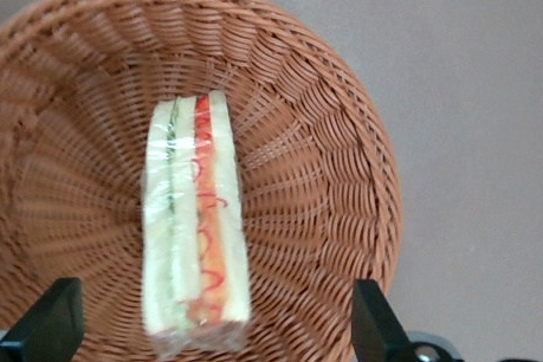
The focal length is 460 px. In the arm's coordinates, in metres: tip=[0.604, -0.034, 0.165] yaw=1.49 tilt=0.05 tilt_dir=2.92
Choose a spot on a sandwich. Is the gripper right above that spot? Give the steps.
Sandwich: pixel (193, 220)
Spot straight below the gripper: (229, 226)
Gap right in the image ≈ -0.018 m
Gap up in the image ≈ 0.003 m
Image right, in the arm's axes = (cos(yaw), sin(yaw)) = (cos(1.49), sin(1.49)) = (0.081, 0.997)
Image up, in the arm's axes = (-sin(yaw), cos(yaw)) = (-0.997, 0.081)
Move = gap right * image right + gap up * image up = -0.018 * (0.081, 0.997) + 0.003 * (-0.997, 0.081) = (-0.004, -0.018) m
Target = tip + move = (0.604, -0.034) + (-0.004, -0.018) = (0.600, -0.052) m
Length of the move = sqrt((-0.004)^2 + (-0.018)^2) = 0.018 m
Lined up (within 0.02 m)? 0.018 < 0.02, so yes
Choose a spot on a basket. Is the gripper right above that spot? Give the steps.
Basket: pixel (26, 86)
Spot straight below the gripper: (229, 226)
Gap right in the image ≈ -0.128 m
Gap up in the image ≈ 0.072 m
Image right, in the arm's axes = (cos(yaw), sin(yaw)) = (cos(1.49), sin(1.49)) = (0.081, 0.997)
Image up, in the arm's axes = (-sin(yaw), cos(yaw)) = (-0.997, 0.081)
Move = gap right * image right + gap up * image up = -0.128 * (0.081, 0.997) + 0.072 * (-0.997, 0.081) = (-0.082, -0.122) m
Target = tip + move = (0.604, -0.034) + (-0.082, -0.122) = (0.522, -0.156) m
Length of the move = sqrt((-0.082)^2 + (-0.122)^2) = 0.147 m
Lined up (within 0.02 m)? 0.147 >= 0.02, so no
